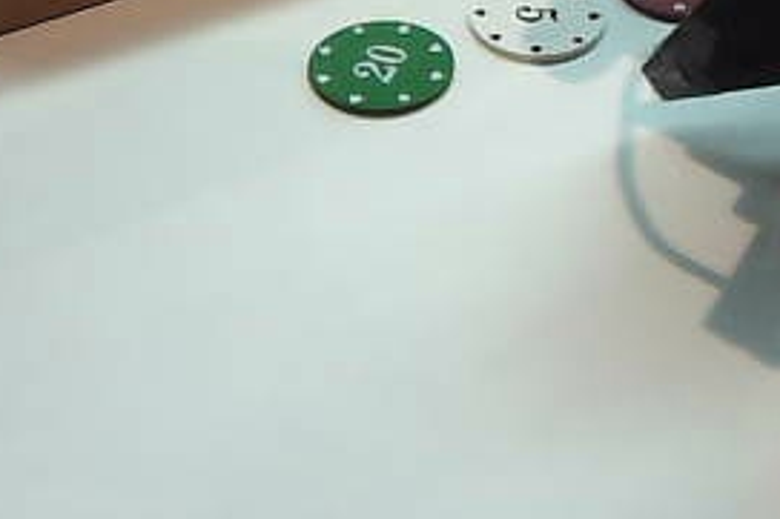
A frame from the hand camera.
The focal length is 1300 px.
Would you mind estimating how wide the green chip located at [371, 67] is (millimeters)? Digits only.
37
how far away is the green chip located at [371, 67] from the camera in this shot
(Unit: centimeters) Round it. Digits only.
34
